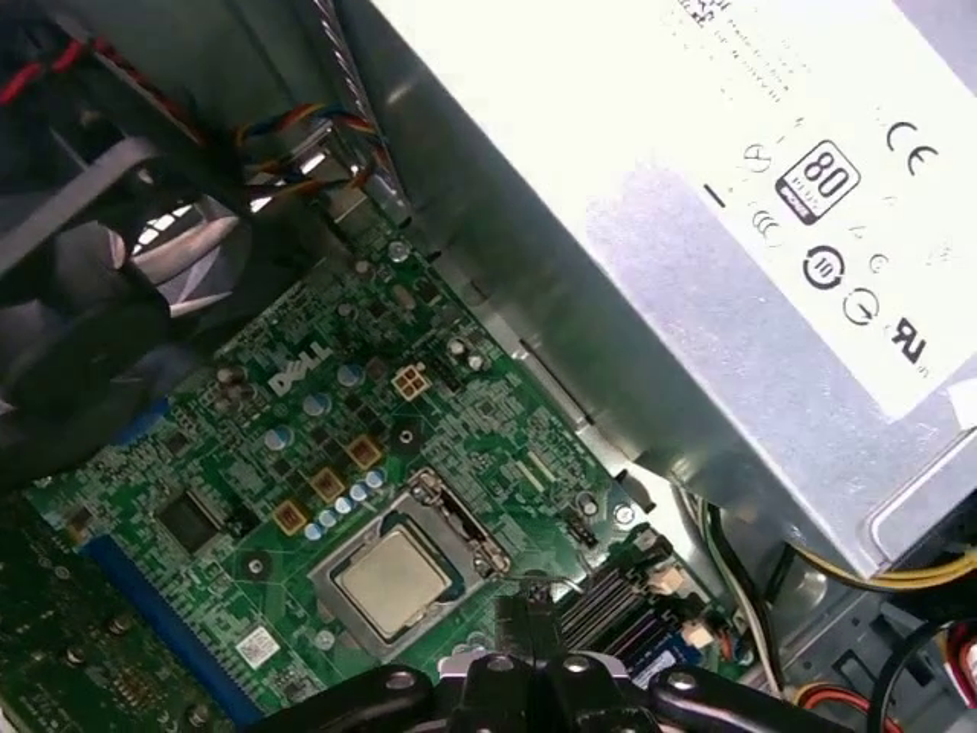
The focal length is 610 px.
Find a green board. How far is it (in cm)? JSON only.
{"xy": [324, 355], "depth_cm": 23.0}
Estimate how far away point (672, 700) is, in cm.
9.6
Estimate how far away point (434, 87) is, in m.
0.10
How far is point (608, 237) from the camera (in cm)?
9.1
